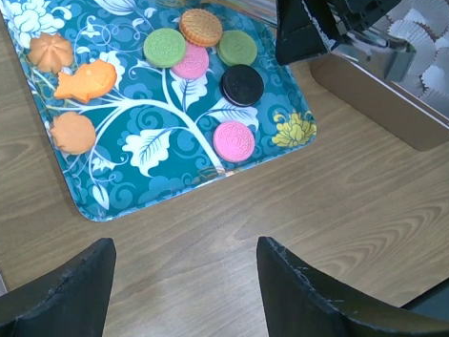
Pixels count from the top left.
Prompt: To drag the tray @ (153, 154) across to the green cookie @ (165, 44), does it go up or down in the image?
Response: up

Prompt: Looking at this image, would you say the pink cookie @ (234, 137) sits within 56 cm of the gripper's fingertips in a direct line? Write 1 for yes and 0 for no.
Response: 1

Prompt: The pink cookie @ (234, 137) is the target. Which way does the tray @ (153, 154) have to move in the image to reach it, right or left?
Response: right

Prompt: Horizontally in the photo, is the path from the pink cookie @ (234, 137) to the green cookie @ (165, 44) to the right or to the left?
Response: left

